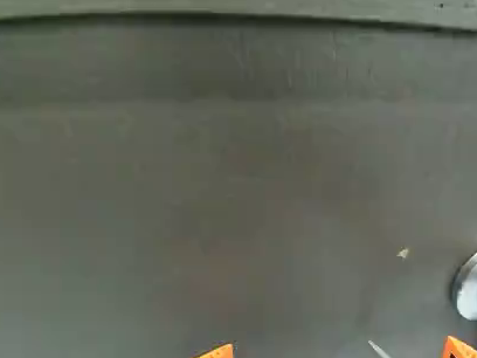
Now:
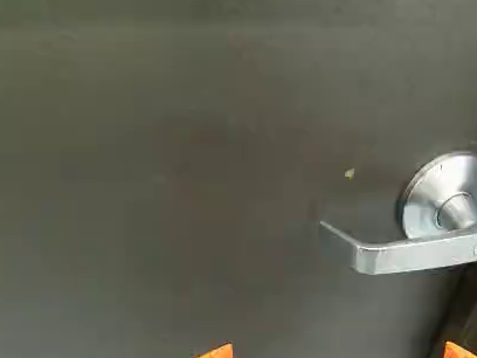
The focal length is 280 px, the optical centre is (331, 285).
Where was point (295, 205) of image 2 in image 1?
[337, 287]
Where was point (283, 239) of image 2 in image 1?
[320, 319]
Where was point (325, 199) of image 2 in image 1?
[372, 280]
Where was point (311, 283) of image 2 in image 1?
[346, 357]
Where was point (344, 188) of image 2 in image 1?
[394, 269]
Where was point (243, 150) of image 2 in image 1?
[285, 237]
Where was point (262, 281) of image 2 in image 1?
out of view
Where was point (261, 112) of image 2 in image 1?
[309, 199]
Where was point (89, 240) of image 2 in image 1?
[105, 330]
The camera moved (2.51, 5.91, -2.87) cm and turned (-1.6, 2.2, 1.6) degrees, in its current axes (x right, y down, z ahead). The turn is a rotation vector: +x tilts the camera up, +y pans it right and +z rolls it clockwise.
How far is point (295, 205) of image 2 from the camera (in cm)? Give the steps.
Same point in image 1: (337, 287)
Lens distortion: small
Corrected for the turn = (337, 287) rotated by (1.6, -2.2, -1.6) degrees = (326, 279)
Disparity in y = 279 - 205 = 74 px
Pixels from centre = 279 - 285 = -6 px
Depth = (focal length × move down - pixels from centre × move ahead) / disparity = (280 × 5.91 - (-6) × (-2.87)) / 74 = (1654.8 - 17.22) / 74 = 1637.58 / 74 = 22.1 cm
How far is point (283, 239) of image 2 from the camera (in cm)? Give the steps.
Same point in image 1: (320, 319)
Lens distortion: small
Corrected for the turn = (320, 319) rotated by (1.6, -2.2, -1.6) degrees = (310, 312)
Disparity in y = 312 - 239 = 73 px
Pixels from centre = 312 - 285 = 27 px
Depth = (focal length × move down - pixels from centre × move ahead) / disparity = (280 × 5.91 - 27 × (-2.87)) / 73 = (1654.8 - (-77.49)) / 73 = 1732.29 / 73 = 23.7 cm
